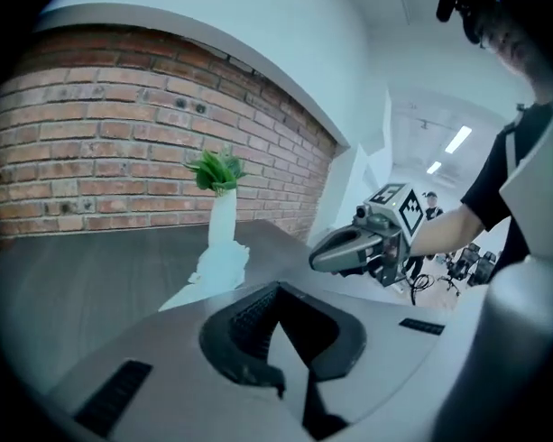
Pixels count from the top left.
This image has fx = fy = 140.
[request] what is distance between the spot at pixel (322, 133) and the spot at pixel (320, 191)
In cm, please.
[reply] roughly 47.2 cm
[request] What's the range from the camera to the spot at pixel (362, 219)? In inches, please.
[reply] roughly 8.4 in
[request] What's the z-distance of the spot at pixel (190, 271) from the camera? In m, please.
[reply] roughly 0.304 m
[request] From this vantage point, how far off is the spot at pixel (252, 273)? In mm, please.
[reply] roughly 365 mm
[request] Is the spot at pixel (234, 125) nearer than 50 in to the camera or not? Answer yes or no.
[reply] yes
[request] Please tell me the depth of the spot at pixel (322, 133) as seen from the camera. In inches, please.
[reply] roughly 33.4 in
